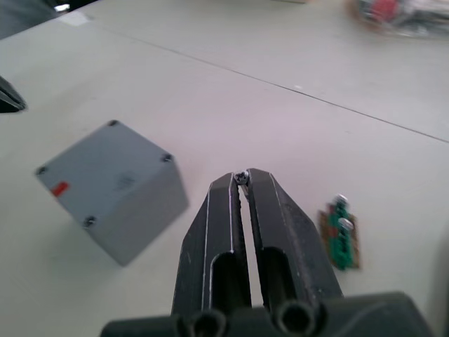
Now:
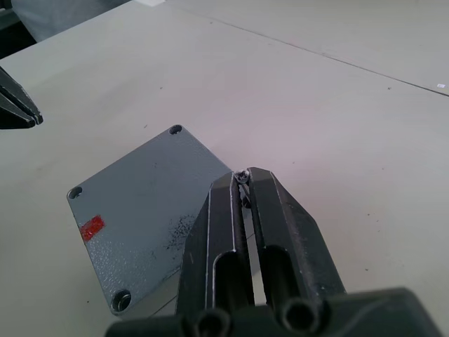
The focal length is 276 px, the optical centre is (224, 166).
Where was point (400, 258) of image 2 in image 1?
hidden
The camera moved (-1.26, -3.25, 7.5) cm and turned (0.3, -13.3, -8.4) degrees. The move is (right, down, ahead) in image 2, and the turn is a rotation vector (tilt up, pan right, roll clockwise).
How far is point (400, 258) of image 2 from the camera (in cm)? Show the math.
Same point in image 1: hidden, so can't triangulate
Estimated depth ~ 13.9 cm
